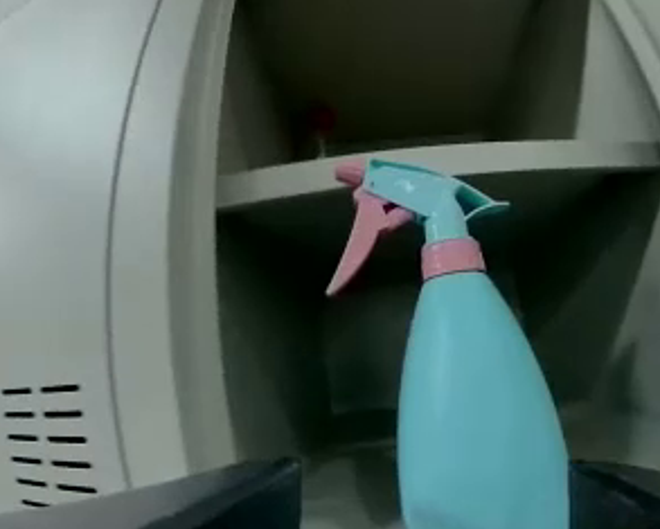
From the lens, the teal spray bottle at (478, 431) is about 4 inches away.
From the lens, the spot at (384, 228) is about 6 inches away.
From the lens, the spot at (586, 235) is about 10 inches away.
